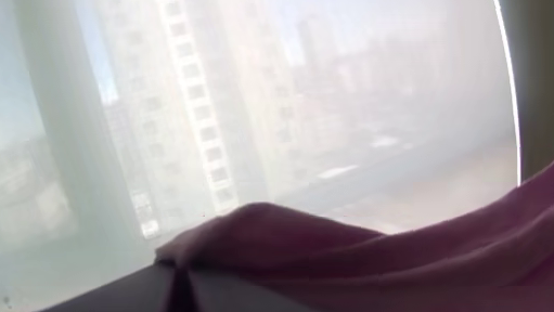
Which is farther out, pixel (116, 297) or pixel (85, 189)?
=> Pixel (85, 189)
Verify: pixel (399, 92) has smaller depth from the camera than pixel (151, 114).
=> No
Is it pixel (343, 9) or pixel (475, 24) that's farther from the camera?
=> Pixel (475, 24)
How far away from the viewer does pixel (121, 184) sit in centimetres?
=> 75.3 centimeters
